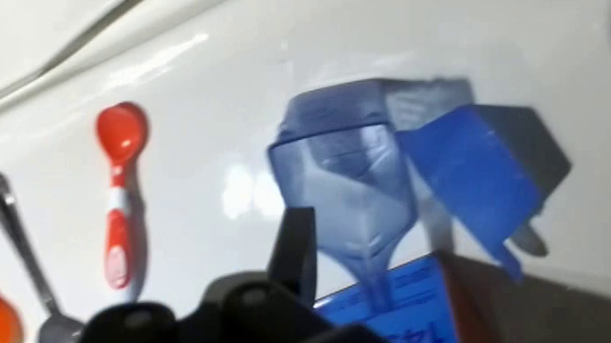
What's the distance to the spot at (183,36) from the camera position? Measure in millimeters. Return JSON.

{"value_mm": 366}

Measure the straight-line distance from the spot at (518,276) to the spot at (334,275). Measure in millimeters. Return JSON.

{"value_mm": 122}

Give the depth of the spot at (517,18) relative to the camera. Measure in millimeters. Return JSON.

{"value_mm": 347}

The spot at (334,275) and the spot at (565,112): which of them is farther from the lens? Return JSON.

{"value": "spot at (334,275)"}

